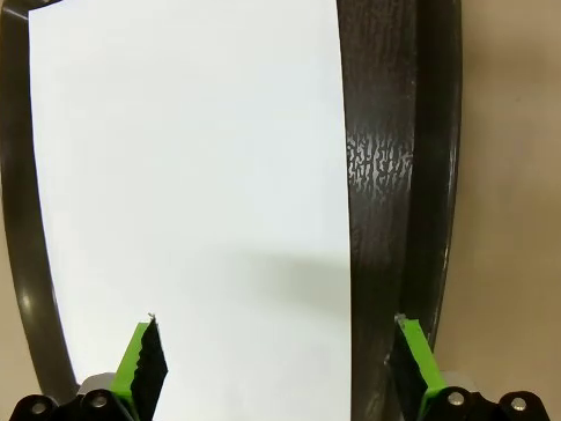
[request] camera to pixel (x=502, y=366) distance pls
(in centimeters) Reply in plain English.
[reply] Its depth is about 18 cm.
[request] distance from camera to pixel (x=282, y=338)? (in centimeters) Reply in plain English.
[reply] Somewhere near 21 cm.
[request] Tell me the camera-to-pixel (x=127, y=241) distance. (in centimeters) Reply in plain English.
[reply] 24 cm from the camera.
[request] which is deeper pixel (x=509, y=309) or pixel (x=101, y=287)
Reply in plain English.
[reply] Looks like pixel (x=101, y=287).
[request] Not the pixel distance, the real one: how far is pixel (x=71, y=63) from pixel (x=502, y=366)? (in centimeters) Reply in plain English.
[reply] 30 cm or so.
